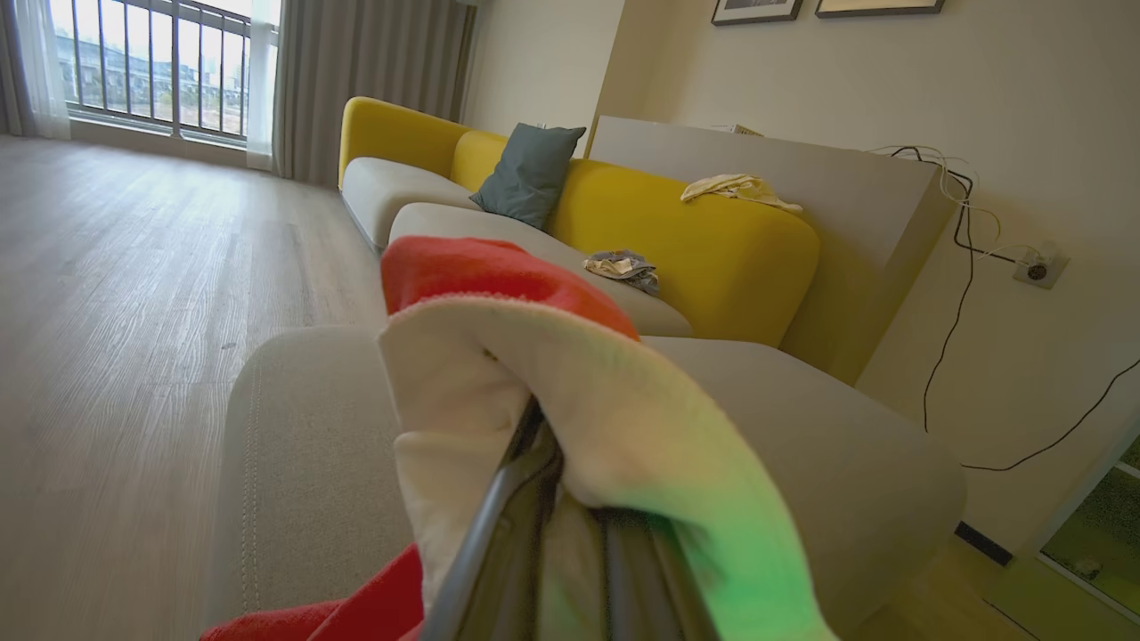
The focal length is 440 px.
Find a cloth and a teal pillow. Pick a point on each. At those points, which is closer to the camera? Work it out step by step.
Cloth: pixel (623, 265), depth ≈ 116.0 cm
Teal pillow: pixel (520, 190), depth ≈ 170.4 cm
Depths: 116.0 < 170.4
Closer to the camera: cloth
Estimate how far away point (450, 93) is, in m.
3.406
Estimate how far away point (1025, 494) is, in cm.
107.8
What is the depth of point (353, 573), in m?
0.289
